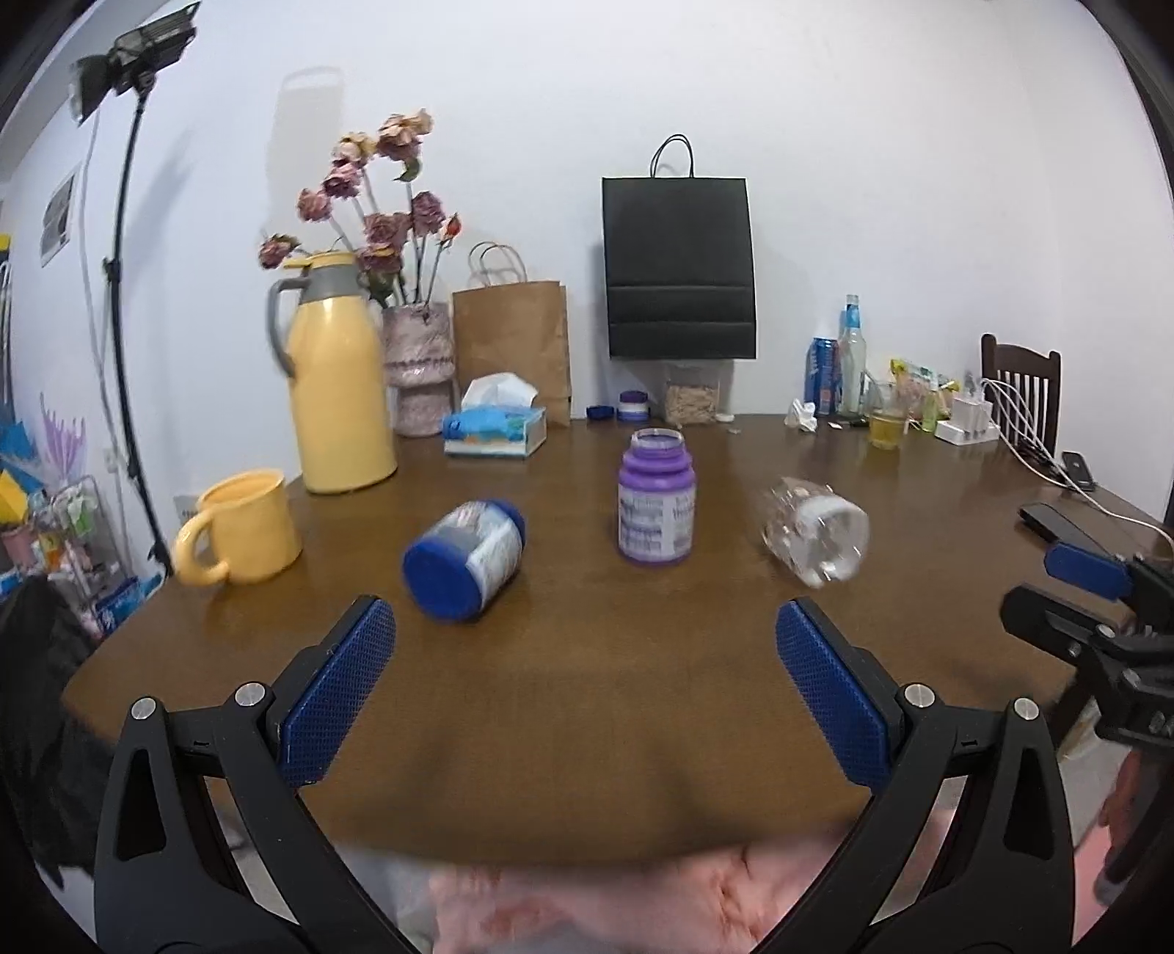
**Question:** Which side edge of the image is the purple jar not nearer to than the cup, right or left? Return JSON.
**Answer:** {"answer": "left"}

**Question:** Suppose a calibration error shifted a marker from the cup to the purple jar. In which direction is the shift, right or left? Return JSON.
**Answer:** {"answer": "right"}

